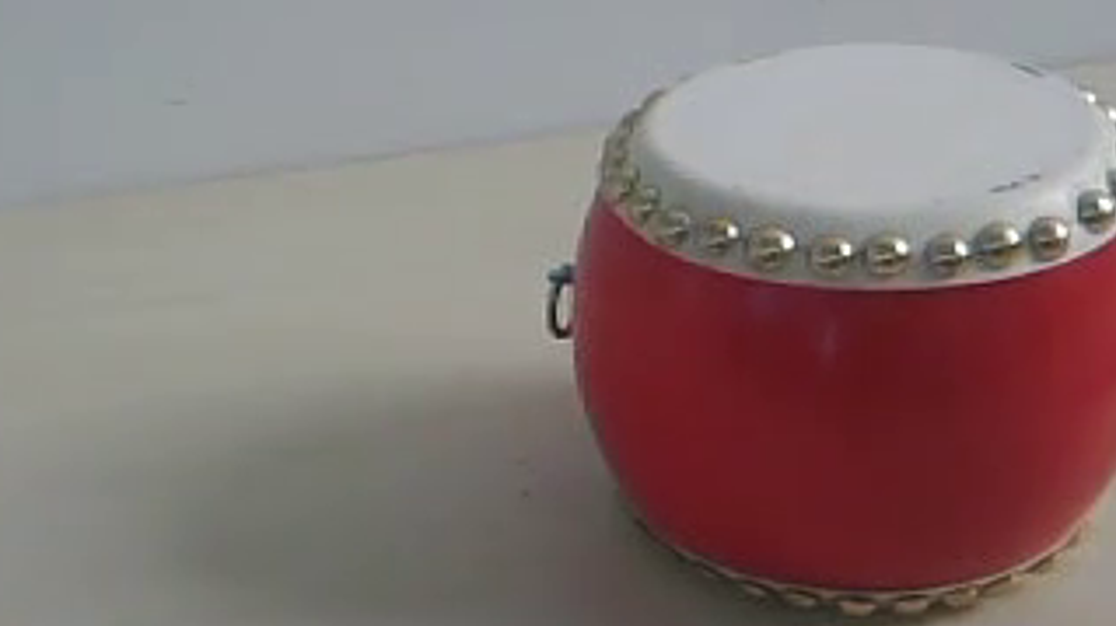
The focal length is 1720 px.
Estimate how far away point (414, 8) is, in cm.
65.6
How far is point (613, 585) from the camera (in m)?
0.438
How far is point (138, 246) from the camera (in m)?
0.641
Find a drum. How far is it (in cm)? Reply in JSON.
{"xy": [855, 302], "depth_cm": 36.6}
